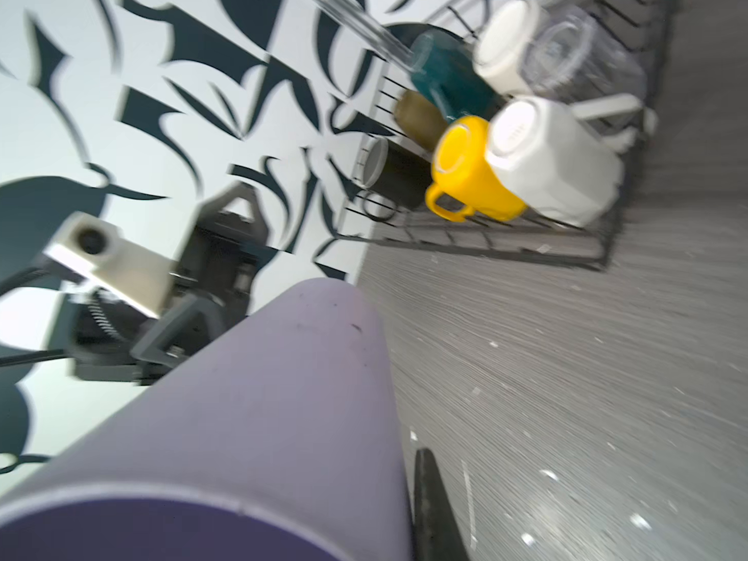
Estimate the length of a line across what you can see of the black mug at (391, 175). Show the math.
Real size ≈ 7.2 cm
Edge pixels: (381, 196), (405, 149)
Apparent size = √((405 - 381)² + (196 - 149)²) = 53 px
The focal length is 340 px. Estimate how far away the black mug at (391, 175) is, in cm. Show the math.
Distance from the camera = focal length · real size / apparent size = 340 · 7.2 / 53 = 46.2 cm
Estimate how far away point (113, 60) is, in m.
0.524
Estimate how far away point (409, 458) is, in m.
0.473
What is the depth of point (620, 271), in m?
0.318
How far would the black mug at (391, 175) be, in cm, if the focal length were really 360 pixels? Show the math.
Distance from the camera = focal length · real size / apparent size = 360 · 7.2 / 53 = 48.9 cm
